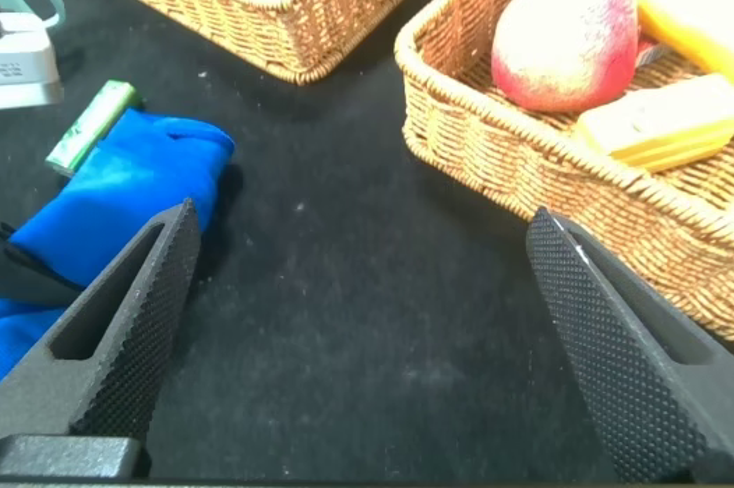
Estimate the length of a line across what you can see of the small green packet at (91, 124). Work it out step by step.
Real size: about 8.4 cm
Opposite edges: (51, 166), (130, 86)
Size in pixels = sqrt((130 - 51)^2 + (166 - 86)^2) = 112 px
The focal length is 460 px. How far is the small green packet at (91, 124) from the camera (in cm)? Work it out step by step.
Depth = focal length * real size / size in pixels = 460 * 8.4 / 112 = 34.5 cm
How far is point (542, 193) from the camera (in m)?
0.220
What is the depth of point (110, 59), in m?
0.396
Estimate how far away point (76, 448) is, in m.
0.065
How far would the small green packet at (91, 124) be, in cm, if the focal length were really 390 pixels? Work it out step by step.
Depth = focal length * real size / size in pixels = 390 * 8.4 / 112 = 29.2 cm
